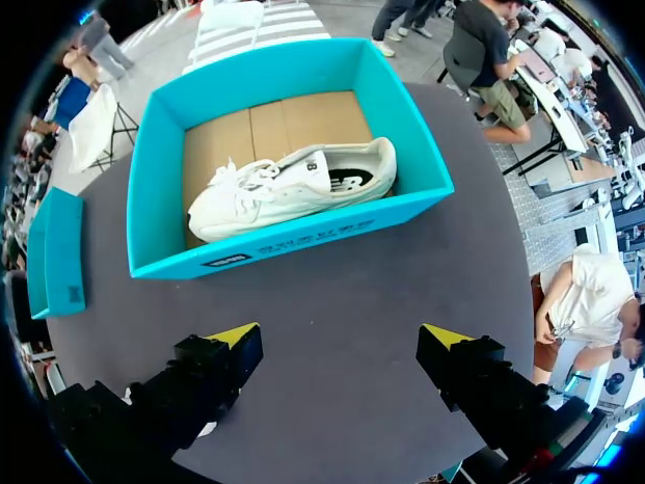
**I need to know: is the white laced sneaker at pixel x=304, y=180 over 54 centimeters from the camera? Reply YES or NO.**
NO

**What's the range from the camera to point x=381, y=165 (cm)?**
22.6 centimeters

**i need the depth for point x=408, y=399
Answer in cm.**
29.1 centimeters

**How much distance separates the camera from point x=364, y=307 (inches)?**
12.4 inches

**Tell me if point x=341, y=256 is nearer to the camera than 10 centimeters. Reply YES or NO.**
NO

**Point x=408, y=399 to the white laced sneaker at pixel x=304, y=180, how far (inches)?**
15.3 inches

